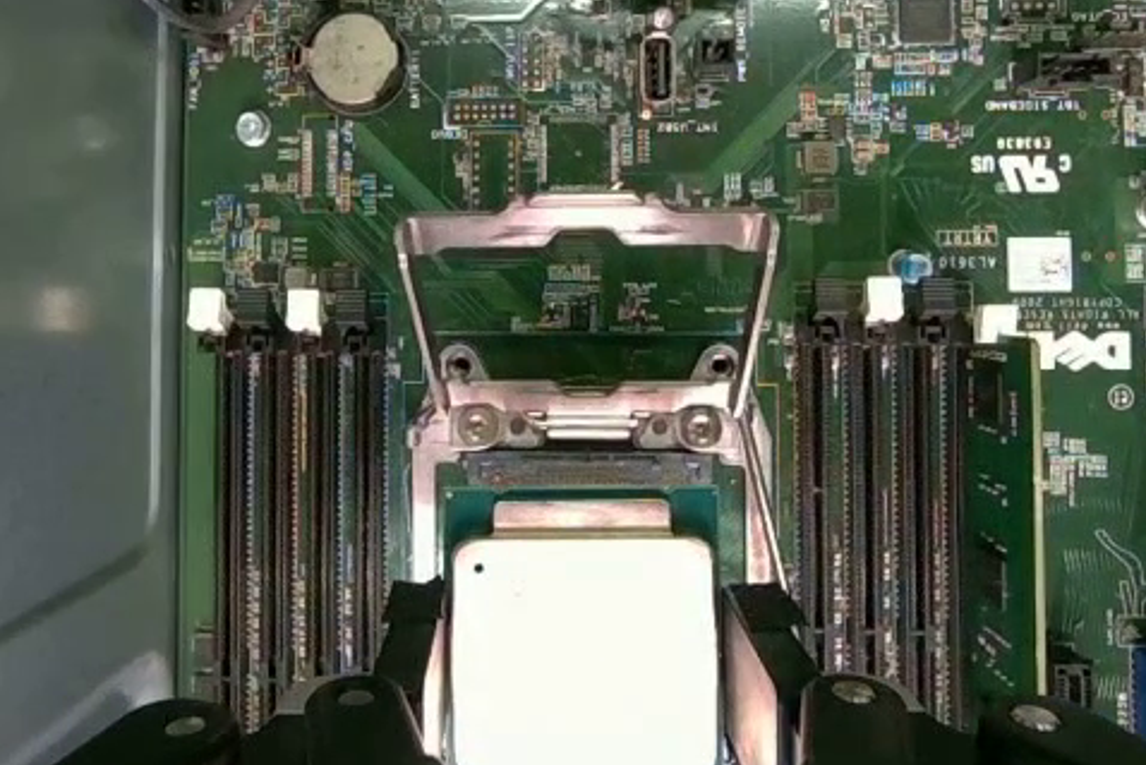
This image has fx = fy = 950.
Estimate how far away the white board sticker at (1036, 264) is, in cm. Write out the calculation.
True span ≈ 1.3 cm
Edges: (1005, 264), (1070, 264)
Span in pixels = 1070 - 1005 = 65 px
Depth = focal length · true span / span in pixels = 950 · 1.3 / 65 = 19.0 cm
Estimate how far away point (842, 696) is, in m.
0.105
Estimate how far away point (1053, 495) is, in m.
0.195
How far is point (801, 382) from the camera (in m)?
0.198
